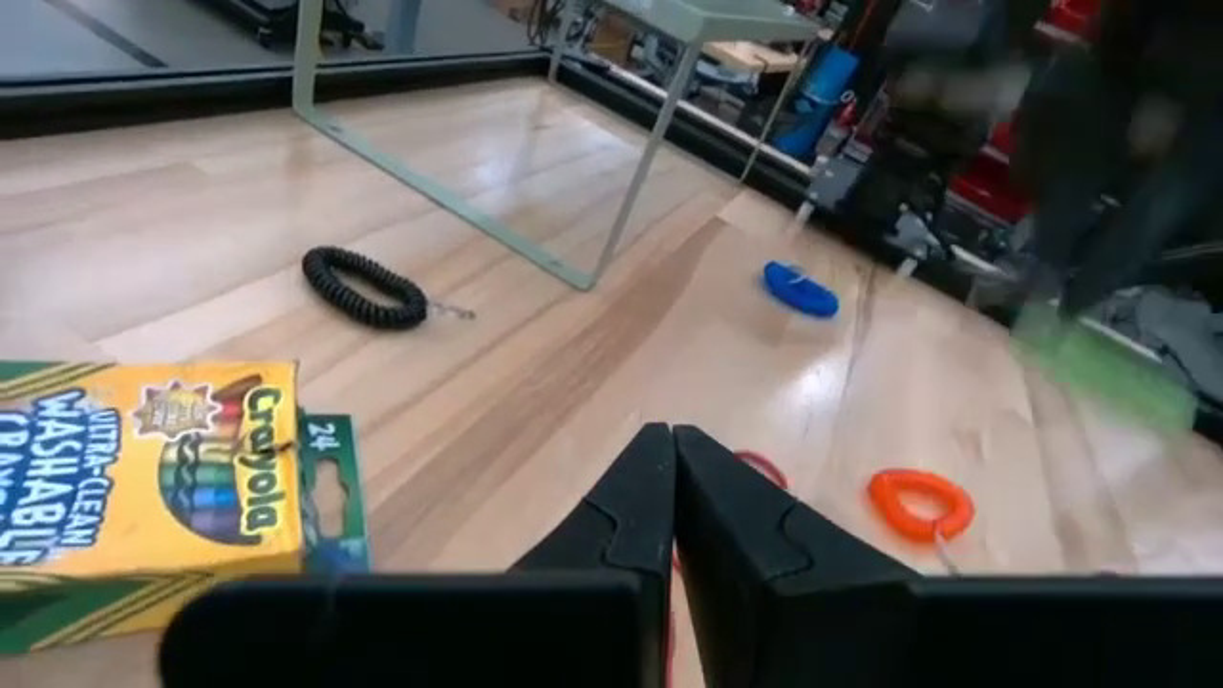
- Relative to the black coil, is the yellow-and-green crayon box located at x=150, y=490 closer to or farther from the camera?
= closer
- To get the yellow-and-green crayon box located at x=150, y=490 to the black coil, which way does it have to go in the frame: down or up?
= up
- To be centred horizontally in the shot, must the black coil move to the right or to the left?
= right
